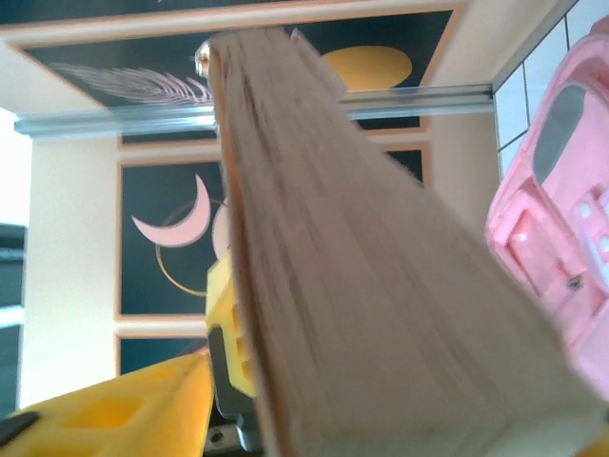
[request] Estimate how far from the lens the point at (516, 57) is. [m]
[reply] Depth: 0.548 m.
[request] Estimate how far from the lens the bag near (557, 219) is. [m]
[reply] Depth: 0.355 m.
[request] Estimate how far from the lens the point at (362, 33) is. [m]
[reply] Depth: 0.529 m.
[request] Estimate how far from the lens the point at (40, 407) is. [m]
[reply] Depth: 0.066 m.
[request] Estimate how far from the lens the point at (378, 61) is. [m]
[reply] Depth: 0.602 m.
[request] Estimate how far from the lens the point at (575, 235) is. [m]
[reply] Depth: 0.332 m.
